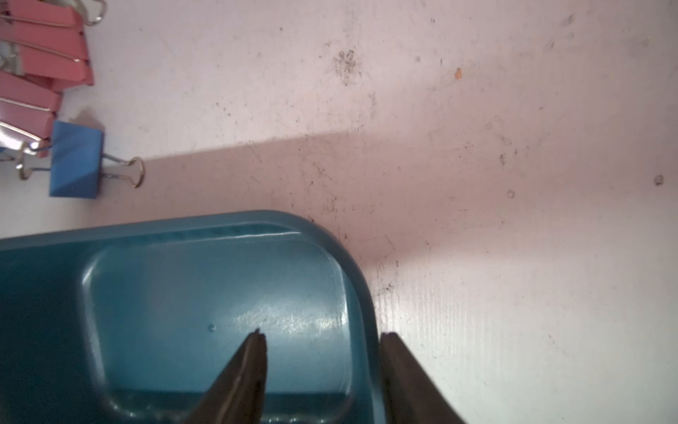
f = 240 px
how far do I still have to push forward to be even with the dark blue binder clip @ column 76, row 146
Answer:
117 mm.
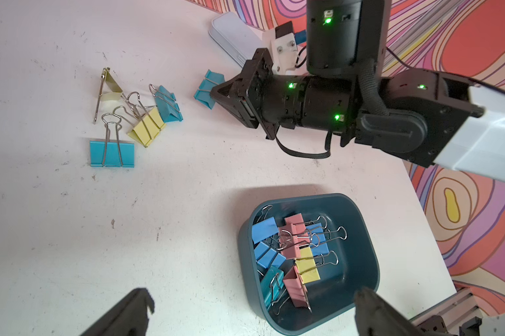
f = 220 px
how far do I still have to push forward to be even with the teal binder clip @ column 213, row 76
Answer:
415 mm.
